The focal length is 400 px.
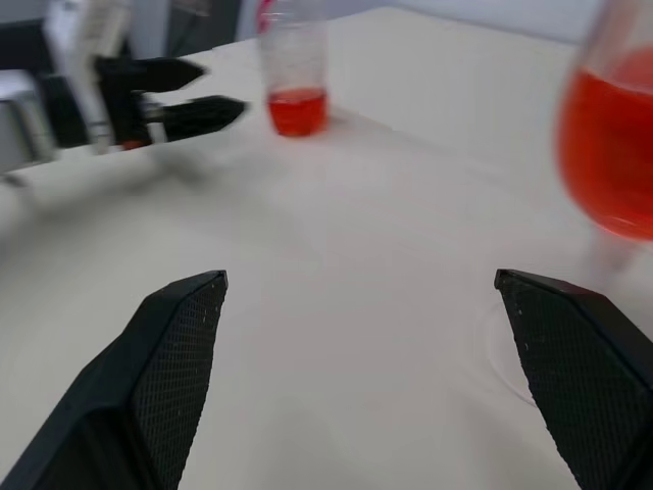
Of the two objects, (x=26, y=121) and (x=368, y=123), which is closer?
(x=26, y=121)

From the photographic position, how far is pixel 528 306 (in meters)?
0.088

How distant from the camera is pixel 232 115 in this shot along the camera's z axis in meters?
0.361

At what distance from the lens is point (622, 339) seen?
0.211 ft

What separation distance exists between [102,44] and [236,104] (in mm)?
121

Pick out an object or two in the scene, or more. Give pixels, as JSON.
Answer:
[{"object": "glass", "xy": [613, 152]}]

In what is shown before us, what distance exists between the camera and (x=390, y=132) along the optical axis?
41.4cm

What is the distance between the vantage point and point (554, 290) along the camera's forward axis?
0.079 m

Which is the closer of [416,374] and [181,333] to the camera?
[181,333]

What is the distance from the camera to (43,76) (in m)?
0.278

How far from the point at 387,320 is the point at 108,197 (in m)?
0.259

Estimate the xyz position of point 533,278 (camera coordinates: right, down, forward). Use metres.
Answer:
(0.047, 0.007, 0.089)

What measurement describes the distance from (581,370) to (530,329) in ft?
0.060

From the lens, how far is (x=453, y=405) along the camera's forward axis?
188mm

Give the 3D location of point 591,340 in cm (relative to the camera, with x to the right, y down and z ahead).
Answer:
(4.6, 1.6, 6.8)

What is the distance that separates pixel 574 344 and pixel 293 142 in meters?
0.362

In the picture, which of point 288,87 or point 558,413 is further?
point 288,87

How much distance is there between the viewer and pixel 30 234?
31.1 centimetres
